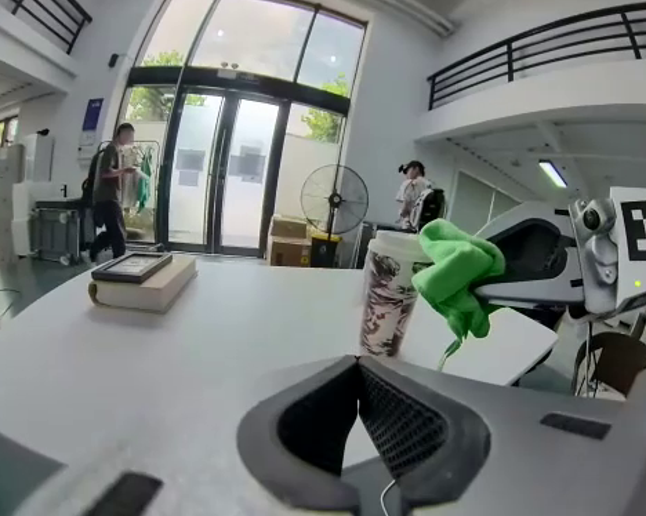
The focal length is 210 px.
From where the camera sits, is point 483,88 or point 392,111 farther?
point 392,111

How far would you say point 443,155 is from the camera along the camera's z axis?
10.638 ft

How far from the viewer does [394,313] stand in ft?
0.850

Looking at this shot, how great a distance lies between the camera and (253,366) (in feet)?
0.837

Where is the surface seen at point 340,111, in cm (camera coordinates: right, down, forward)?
(20.9, -232.2, 287.2)

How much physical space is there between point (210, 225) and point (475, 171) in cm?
511.5

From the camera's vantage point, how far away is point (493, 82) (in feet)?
5.561

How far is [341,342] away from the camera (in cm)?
32.9

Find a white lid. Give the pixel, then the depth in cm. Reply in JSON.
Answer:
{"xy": [394, 242], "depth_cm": 24.3}

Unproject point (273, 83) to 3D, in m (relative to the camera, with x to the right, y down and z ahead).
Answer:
(-0.806, -2.550, 2.536)

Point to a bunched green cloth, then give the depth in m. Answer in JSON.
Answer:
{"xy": [454, 275], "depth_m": 0.143}

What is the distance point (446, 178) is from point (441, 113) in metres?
1.320

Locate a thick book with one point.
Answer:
[160,293]

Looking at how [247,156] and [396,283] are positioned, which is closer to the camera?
[396,283]

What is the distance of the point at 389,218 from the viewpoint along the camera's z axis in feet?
10.913

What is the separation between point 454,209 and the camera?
3.721 metres

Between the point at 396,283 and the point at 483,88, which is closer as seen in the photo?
the point at 396,283

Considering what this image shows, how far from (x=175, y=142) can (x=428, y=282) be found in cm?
362.1

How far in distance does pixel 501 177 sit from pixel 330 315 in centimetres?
581.1

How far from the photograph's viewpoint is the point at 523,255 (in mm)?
153
